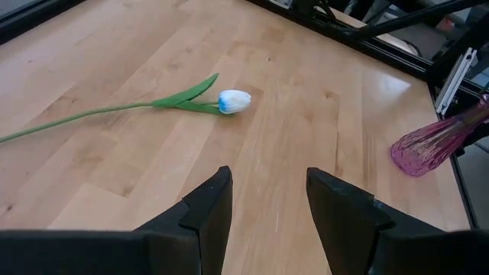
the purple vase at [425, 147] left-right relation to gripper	right
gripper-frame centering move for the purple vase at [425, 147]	26 cm right, 8 cm down
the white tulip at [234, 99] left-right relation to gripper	left
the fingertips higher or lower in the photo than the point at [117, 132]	lower
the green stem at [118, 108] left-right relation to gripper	left
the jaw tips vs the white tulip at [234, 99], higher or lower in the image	lower
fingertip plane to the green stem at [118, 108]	22 cm
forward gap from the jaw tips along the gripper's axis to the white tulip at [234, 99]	25 cm
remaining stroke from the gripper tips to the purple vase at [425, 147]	26 cm
